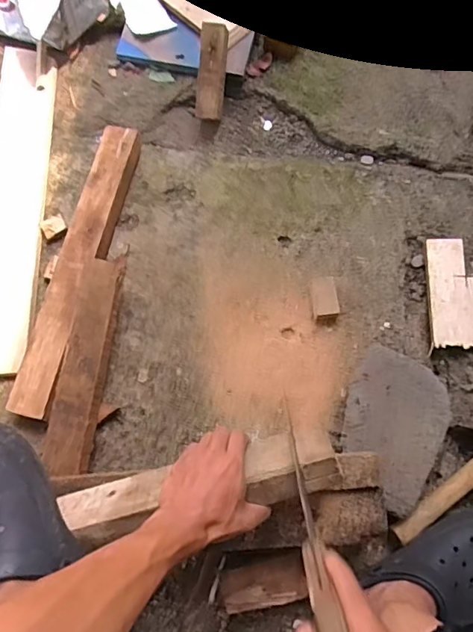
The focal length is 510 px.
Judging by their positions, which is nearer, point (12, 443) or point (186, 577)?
point (12, 443)

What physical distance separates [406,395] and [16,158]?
76.2cm

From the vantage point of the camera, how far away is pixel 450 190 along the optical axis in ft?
2.799

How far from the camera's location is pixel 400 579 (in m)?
0.606

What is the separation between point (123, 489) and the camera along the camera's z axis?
590 millimetres

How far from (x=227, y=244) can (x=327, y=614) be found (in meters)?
0.597

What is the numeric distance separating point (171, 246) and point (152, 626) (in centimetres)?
56.2

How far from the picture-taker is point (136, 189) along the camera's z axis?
88.6 centimetres

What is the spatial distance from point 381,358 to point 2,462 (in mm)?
480

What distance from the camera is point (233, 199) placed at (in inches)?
33.99

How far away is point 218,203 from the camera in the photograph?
0.863m

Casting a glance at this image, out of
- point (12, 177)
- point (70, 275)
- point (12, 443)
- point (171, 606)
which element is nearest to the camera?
point (12, 443)

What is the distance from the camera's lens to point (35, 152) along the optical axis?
2.970ft

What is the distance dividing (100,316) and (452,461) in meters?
0.550

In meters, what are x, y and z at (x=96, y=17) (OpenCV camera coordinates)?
(-0.270, -0.575, 0.975)

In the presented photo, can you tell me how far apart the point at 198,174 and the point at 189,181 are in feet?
0.068

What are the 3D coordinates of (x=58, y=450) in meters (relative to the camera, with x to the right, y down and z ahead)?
(-0.247, 0.186, 0.702)

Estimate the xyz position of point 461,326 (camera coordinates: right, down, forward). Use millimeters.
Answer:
(341, 15, 765)

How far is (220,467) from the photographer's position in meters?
0.530

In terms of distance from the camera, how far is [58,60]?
0.965 metres

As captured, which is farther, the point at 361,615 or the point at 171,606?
the point at 171,606

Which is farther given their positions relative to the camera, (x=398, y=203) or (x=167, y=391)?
(x=398, y=203)

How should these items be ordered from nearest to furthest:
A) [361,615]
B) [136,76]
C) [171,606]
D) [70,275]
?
1. [361,615]
2. [171,606]
3. [70,275]
4. [136,76]
